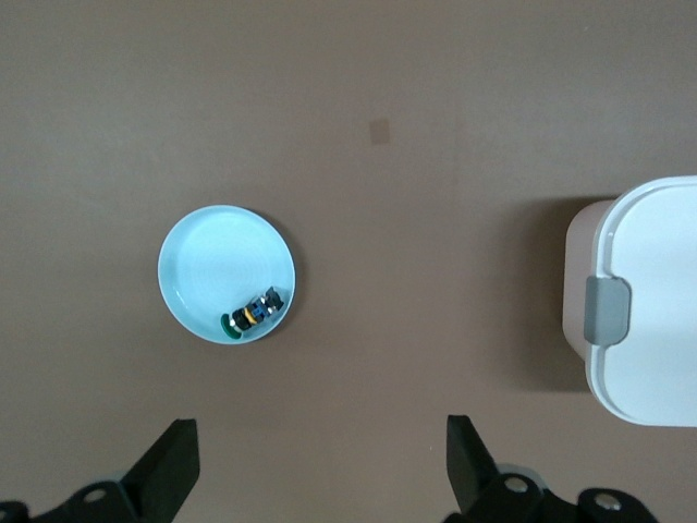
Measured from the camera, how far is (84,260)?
0.58 metres

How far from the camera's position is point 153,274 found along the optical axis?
0.58 meters

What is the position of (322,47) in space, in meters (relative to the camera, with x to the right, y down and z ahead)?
(-0.035, -0.266, 0.511)

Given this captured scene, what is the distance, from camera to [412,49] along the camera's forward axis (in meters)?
0.50

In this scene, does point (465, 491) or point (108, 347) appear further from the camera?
point (108, 347)

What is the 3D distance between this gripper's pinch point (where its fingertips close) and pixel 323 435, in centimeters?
46.8

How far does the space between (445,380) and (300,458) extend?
239mm

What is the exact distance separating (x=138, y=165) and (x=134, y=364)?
280mm

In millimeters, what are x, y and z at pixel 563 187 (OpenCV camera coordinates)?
(261, -96, 517)

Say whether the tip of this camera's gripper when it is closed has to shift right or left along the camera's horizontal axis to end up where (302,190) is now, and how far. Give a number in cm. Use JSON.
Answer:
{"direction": "left", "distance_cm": 5.3}

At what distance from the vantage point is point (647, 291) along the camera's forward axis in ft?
1.25

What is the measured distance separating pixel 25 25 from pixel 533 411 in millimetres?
829

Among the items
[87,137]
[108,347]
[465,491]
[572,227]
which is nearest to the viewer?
[465,491]

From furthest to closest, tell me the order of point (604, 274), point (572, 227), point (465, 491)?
1. point (572, 227)
2. point (604, 274)
3. point (465, 491)

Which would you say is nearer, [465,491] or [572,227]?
[465,491]

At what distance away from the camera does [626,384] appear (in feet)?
1.30

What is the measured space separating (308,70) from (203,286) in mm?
311

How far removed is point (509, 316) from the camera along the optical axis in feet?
1.80

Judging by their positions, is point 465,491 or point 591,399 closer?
point 465,491

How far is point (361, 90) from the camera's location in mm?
516

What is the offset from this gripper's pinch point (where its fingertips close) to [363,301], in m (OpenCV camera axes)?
(0.025, -0.016, 0.396)

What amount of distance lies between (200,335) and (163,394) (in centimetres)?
12.3

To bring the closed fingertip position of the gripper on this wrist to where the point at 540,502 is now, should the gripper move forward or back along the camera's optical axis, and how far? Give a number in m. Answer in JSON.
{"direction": "back", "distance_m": 0.066}

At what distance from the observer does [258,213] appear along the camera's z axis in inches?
21.70

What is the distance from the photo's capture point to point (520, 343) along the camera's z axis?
0.55m

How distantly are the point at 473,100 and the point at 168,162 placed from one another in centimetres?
39.4

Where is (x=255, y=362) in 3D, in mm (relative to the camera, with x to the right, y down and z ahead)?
(-134, 133, 586)
